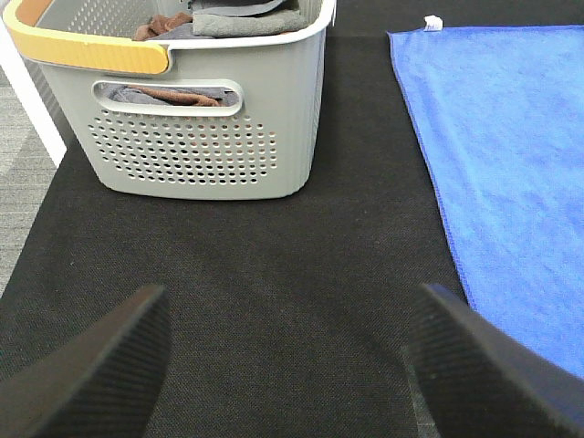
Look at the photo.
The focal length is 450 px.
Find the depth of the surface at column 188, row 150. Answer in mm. Approximately 409 millimetres
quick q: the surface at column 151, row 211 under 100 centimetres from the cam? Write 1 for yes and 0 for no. 1
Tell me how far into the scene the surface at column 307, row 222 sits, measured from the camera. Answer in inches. Approximately 18.0 inches
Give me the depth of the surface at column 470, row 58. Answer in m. Approximately 0.653 metres
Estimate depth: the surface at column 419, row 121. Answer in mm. Approximately 561 millimetres
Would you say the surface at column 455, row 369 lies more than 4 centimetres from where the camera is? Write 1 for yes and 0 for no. 1
